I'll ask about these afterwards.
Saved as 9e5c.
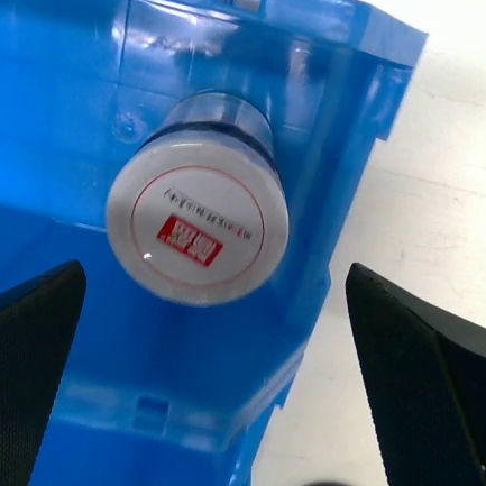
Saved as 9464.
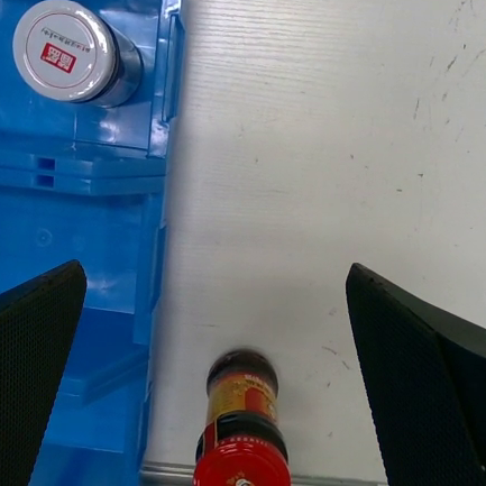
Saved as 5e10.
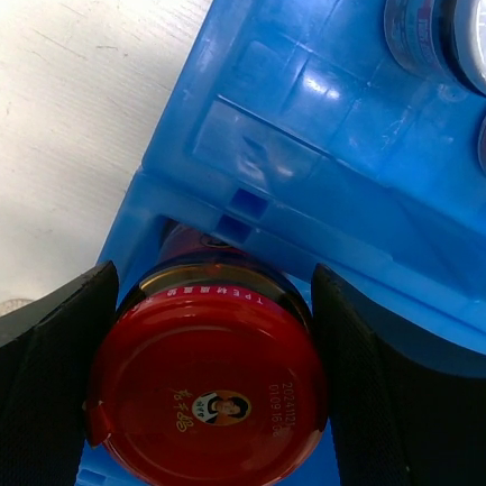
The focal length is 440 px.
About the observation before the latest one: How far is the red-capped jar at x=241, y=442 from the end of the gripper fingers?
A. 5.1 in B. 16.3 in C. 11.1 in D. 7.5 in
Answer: D
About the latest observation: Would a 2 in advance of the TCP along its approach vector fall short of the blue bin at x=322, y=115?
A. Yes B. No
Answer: A
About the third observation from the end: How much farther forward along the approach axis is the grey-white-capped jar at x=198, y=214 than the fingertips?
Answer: 0.4 in
